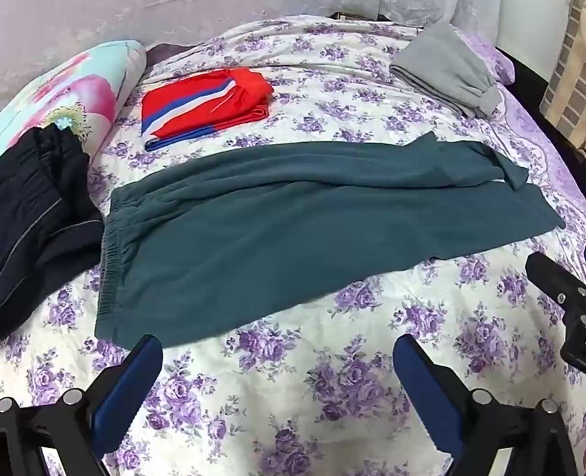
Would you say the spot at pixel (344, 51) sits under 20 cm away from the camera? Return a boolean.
false
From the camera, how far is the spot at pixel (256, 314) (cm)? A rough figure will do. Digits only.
24
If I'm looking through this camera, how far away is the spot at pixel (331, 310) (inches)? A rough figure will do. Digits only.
10
